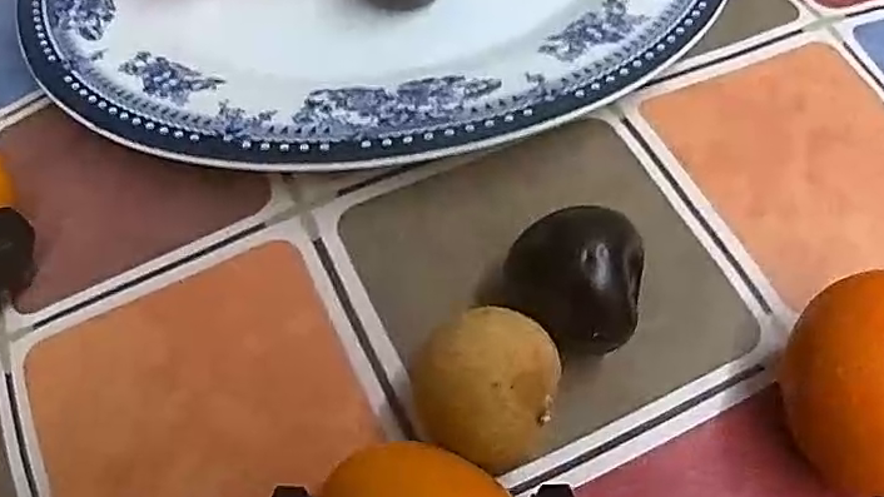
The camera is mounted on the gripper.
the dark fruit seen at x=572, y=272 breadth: 2.5 cm.
